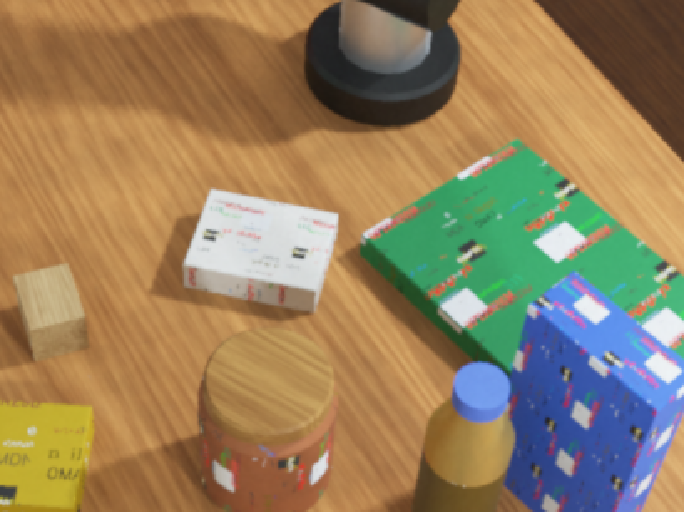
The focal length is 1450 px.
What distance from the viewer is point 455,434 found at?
77.9 centimetres

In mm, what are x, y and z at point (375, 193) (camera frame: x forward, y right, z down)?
(1058, 24, -46)

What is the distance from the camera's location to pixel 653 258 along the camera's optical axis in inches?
39.61

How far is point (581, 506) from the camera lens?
848 millimetres

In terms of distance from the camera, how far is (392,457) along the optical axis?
91.6 centimetres

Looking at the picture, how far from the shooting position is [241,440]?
0.815m

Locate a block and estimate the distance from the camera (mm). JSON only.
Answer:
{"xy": [51, 312], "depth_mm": 931}

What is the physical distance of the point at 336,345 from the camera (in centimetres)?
97.0

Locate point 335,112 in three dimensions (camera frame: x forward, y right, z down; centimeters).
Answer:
(110.1, -0.5, -10.8)

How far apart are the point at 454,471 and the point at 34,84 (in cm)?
49.8

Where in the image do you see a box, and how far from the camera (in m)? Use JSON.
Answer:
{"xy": [591, 415], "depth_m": 0.790}

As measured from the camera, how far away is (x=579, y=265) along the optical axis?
998mm

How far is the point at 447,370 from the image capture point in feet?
3.155

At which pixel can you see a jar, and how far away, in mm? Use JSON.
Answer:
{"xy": [266, 424], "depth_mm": 808}
